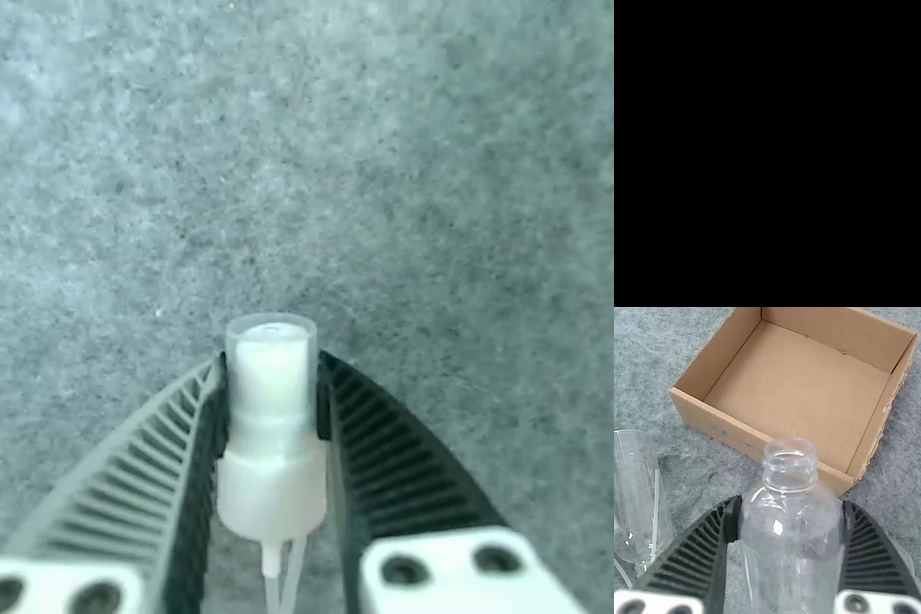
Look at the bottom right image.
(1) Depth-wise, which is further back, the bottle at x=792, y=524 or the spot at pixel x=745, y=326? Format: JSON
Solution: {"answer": "spot at pixel x=745, y=326"}
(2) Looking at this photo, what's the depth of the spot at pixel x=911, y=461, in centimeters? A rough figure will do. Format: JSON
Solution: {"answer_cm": 26}
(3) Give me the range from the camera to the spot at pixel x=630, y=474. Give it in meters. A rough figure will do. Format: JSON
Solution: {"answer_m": 0.25}
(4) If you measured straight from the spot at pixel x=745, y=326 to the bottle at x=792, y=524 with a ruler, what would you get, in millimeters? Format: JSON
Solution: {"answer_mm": 245}
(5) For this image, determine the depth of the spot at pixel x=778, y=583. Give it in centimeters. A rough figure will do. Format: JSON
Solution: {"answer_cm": 13}
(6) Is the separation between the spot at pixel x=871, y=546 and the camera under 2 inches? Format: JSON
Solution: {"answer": false}
